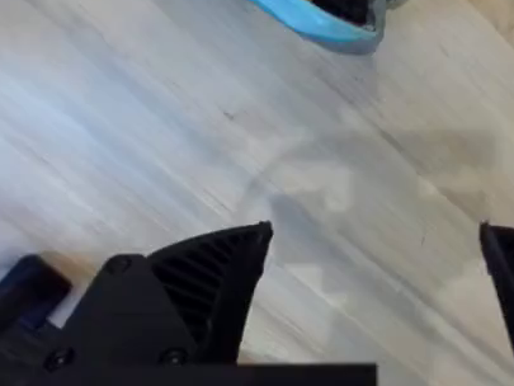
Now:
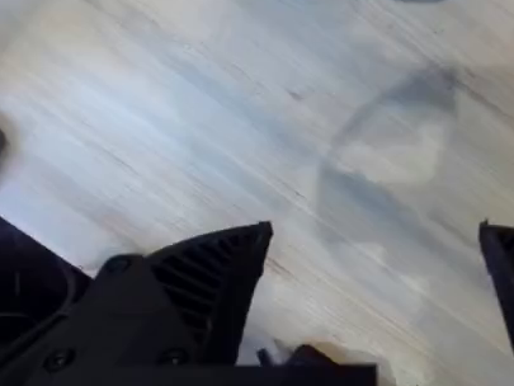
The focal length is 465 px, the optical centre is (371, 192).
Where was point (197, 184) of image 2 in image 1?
[122, 189]
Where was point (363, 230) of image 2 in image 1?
[280, 241]
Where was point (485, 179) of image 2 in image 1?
[387, 203]
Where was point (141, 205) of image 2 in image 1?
[58, 205]
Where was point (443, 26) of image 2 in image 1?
[362, 75]
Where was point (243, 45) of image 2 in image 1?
[186, 67]
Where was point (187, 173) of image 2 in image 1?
[113, 177]
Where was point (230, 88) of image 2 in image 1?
[168, 103]
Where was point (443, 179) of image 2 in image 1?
[353, 201]
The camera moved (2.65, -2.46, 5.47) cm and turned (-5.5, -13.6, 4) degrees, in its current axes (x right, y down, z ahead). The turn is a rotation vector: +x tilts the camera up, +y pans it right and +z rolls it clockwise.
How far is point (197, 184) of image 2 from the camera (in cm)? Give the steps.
Same point in image 1: (122, 189)
Lens distortion: small
Without the rotation = (122, 189) rotated by (5.5, 13.6, -4) degrees = (248, 159)
Parallax in x = 248 - 197 = 51 px
Pixels from centre = 248 - 371 = -123 px
Depth = (focal length × move right - pixels from centre × move ahead) / parallax = (465 × 2.65 - (-123) × 5.47) / 51 = (1232.25 - (-672.81)) / 51 = 1905.06 / 51 = 37.4 cm
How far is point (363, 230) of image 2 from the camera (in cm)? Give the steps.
Same point in image 1: (280, 241)
Lens distortion: small
Without the rotation = (280, 241) rotated by (5.5, 13.6, -4) degrees = (394, 198)
Parallax in y = 198 - 230 = -32 px
Pixels from centre = 198 - 192 = 6 px
Depth = (focal length × move down - pixels from centre × move ahead) / parallax = (465 × (-2.46) - 6 × 5.47) / (-32) = (-1143.9 - 32.82) / (-32) = -1176.72 / (-32) = 36.8 cm
